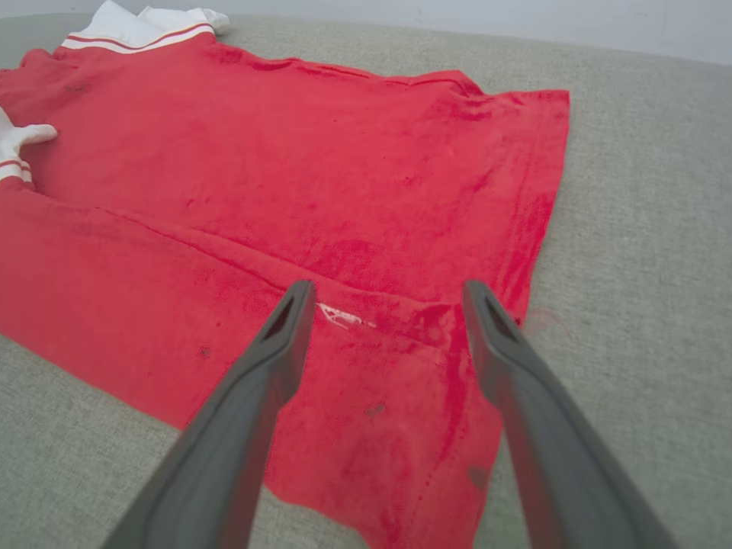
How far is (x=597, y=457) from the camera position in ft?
0.192

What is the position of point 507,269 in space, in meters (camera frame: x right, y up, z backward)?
(0.063, 0.002, -0.163)

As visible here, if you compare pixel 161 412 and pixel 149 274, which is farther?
pixel 149 274

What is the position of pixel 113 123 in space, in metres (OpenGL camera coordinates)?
(-0.178, 0.106, -0.264)

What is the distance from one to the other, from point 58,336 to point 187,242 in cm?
7.3

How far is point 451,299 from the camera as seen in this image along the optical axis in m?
0.159

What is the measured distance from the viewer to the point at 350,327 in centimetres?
15.3

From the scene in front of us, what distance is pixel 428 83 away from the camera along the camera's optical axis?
23.8 cm

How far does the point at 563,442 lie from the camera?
6.2cm

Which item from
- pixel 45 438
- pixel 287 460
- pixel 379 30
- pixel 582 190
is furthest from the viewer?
pixel 379 30

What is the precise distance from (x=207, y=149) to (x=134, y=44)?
18.1 centimetres

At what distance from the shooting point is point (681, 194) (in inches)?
7.20

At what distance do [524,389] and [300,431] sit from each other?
93mm

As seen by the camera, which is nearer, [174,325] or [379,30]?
[174,325]

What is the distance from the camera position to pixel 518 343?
0.267 feet

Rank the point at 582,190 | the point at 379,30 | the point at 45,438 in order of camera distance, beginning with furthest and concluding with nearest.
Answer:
the point at 379,30
the point at 582,190
the point at 45,438

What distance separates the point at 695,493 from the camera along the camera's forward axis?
0.392ft

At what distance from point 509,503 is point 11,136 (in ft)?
1.165

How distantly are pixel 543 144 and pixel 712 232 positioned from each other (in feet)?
0.309

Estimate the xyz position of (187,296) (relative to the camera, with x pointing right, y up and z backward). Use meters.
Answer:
(-0.082, -0.010, -0.175)

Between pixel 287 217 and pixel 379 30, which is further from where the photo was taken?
pixel 379 30

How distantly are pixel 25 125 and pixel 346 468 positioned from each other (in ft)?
1.101

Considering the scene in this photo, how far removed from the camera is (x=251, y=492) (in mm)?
66
